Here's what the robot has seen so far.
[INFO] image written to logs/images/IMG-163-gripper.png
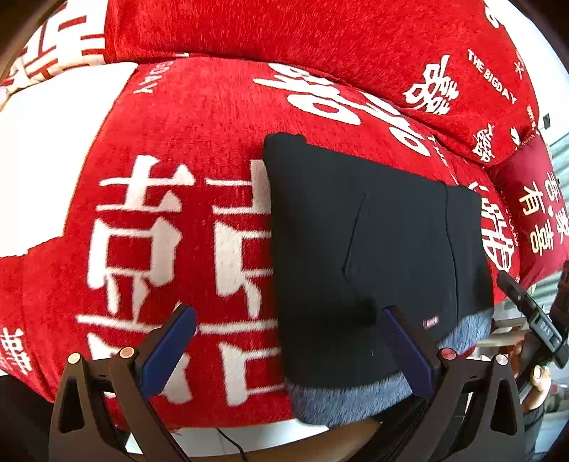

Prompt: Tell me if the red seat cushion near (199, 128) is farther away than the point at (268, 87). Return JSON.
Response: {"estimate": false}

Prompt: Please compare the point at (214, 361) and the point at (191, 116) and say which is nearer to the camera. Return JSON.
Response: {"estimate": "point at (214, 361)"}

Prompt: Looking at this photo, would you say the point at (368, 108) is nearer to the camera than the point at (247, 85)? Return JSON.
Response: {"estimate": false}

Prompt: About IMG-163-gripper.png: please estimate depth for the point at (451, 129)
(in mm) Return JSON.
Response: {"estimate_mm": 411}

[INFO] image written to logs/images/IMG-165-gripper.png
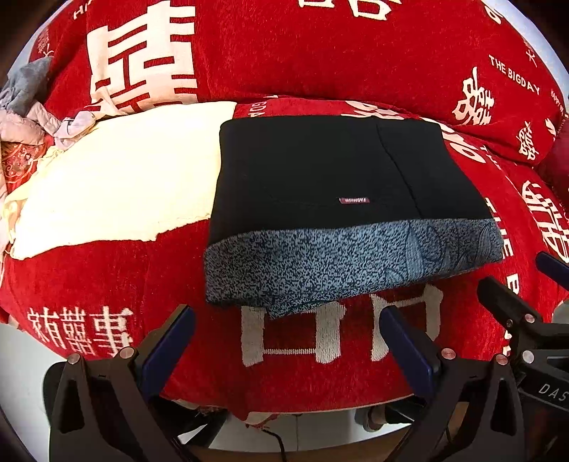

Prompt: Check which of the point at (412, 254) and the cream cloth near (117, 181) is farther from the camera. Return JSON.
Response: {"estimate": "cream cloth near (117, 181)"}

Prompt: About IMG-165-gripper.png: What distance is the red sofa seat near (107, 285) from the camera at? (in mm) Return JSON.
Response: {"estimate_mm": 177}

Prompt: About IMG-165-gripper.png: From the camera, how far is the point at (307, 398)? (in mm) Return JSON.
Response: {"estimate_mm": 158}

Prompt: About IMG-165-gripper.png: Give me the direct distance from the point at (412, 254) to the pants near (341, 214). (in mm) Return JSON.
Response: {"estimate_mm": 55}

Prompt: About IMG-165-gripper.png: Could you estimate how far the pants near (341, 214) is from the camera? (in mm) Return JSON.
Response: {"estimate_mm": 139}

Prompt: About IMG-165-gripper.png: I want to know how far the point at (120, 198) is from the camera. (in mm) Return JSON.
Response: {"estimate_mm": 227}

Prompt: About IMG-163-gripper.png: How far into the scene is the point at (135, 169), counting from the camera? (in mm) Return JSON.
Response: {"estimate_mm": 149}

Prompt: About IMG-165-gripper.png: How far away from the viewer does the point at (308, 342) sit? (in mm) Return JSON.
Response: {"estimate_mm": 165}

